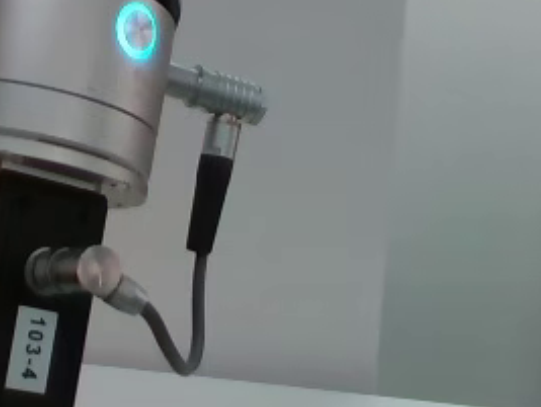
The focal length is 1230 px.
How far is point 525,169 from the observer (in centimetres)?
253.4

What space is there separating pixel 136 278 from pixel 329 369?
14.3cm

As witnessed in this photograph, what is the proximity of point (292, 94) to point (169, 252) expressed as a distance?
13.4 cm

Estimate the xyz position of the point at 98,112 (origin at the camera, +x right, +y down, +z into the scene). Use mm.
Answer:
(-40, -21, 287)

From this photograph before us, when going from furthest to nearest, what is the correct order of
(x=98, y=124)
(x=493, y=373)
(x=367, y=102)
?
(x=493, y=373)
(x=367, y=102)
(x=98, y=124)

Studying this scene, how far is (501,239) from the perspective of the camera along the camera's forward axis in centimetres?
255.3

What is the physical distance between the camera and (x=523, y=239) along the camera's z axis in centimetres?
254.8

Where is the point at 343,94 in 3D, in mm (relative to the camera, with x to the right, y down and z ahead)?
(47, -71, 806)

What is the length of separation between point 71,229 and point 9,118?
3.2 centimetres

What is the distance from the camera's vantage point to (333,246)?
0.812m

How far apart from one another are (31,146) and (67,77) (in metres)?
0.018

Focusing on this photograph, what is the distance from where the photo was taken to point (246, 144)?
0.816 m

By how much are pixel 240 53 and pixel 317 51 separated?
5.0cm

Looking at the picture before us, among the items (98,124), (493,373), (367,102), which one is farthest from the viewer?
(493,373)

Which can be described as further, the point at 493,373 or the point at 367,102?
the point at 493,373

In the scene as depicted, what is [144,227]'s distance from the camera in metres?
0.829

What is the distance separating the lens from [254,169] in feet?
2.678

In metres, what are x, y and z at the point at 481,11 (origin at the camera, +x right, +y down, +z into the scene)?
(0.417, -0.381, 2.515)

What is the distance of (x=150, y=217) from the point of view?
82.8 centimetres

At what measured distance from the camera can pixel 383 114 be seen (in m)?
0.804

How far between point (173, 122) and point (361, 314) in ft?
0.587
